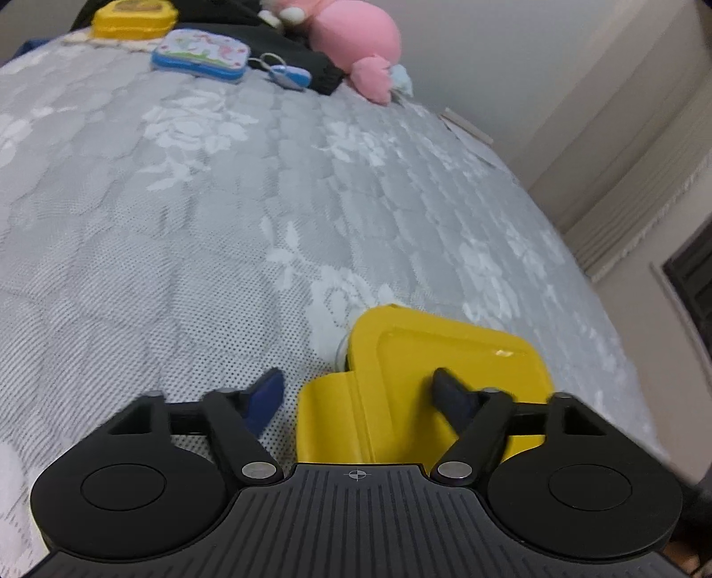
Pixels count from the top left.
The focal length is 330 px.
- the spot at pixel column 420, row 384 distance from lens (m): 0.16
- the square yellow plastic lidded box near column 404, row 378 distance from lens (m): 0.15
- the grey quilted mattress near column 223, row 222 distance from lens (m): 0.24
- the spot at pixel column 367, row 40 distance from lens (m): 0.62
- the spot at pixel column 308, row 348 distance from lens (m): 0.21
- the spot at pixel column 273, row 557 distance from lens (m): 0.04
